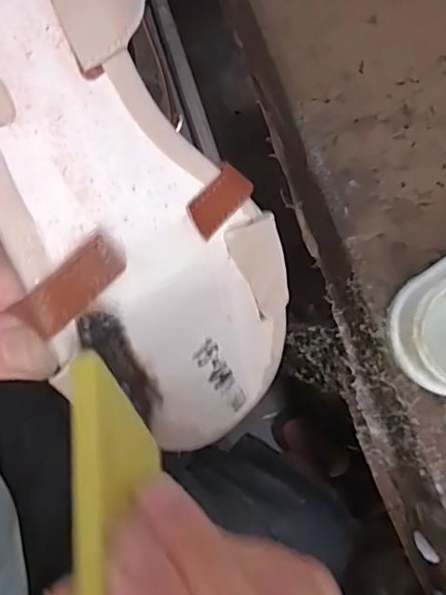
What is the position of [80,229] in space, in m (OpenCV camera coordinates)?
(-0.038, -0.019, 0.135)

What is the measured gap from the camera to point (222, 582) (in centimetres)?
12.7

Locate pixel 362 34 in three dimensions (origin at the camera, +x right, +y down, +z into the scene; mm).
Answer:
(118, -224, 416)

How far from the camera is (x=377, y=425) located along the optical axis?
18.42 inches

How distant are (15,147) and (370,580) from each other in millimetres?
1106

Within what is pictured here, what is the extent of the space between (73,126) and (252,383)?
13.4 centimetres

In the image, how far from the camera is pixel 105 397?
140 millimetres

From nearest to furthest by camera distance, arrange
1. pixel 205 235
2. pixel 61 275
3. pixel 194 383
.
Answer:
pixel 61 275 → pixel 205 235 → pixel 194 383

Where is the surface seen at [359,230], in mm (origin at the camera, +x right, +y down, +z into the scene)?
(103, -55, 408)

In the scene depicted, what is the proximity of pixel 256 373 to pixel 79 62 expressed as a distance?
143 millimetres

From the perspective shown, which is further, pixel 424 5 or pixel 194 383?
pixel 424 5

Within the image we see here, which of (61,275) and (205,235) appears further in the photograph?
(205,235)

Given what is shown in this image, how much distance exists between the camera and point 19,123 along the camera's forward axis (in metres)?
0.119

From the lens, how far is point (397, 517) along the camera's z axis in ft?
1.641

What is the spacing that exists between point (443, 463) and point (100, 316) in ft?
1.104

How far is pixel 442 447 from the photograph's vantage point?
1.330 feet

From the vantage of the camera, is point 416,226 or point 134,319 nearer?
point 134,319

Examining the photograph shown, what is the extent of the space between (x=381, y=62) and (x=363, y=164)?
0.092 meters

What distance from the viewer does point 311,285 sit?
1097mm

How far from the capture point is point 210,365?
19.3 centimetres

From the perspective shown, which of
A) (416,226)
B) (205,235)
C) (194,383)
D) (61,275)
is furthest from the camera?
(416,226)

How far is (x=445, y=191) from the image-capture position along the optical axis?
41.6 centimetres

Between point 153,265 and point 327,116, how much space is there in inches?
12.35
